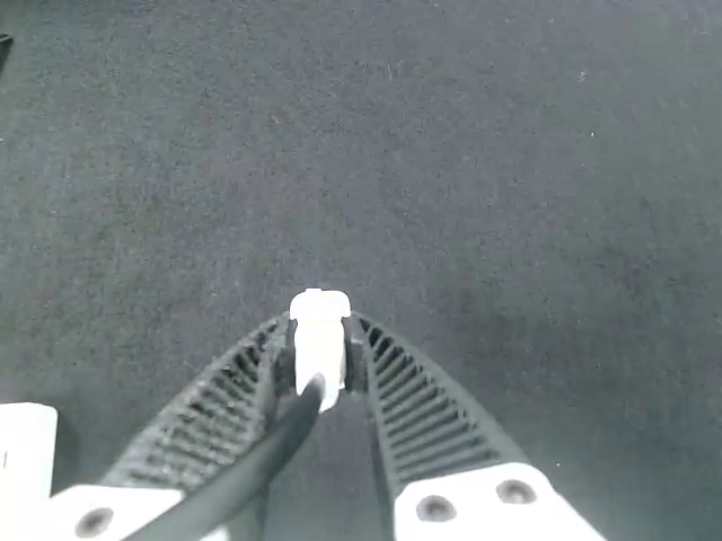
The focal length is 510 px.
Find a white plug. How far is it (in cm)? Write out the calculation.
Pixel: (320, 322)
Endpoints: (296, 350), (343, 350)
Apparent size = 343 - 296 = 47 px
True size ≈ 1.1 cm
Depth = focal length * true size / apparent size = 510 * 1.1 / 47 = 11.9 cm
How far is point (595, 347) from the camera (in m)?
0.213
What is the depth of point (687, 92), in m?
0.255
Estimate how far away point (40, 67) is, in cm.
25.3
